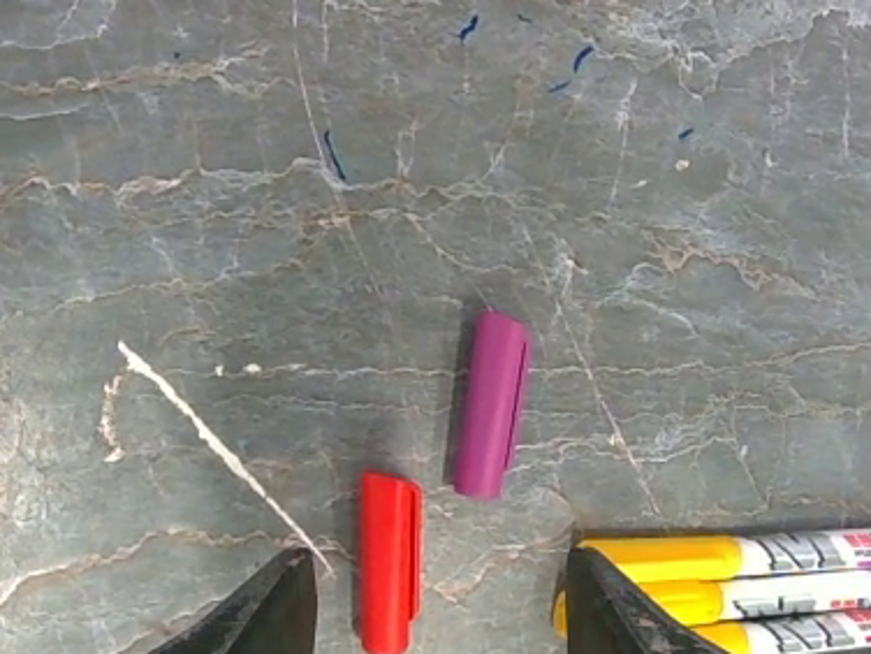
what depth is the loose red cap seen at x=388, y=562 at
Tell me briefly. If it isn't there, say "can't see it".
200 millimetres from the camera.
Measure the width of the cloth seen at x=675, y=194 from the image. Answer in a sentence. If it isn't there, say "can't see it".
can't see it
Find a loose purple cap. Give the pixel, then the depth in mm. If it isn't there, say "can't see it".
x=489, y=374, 203 millimetres
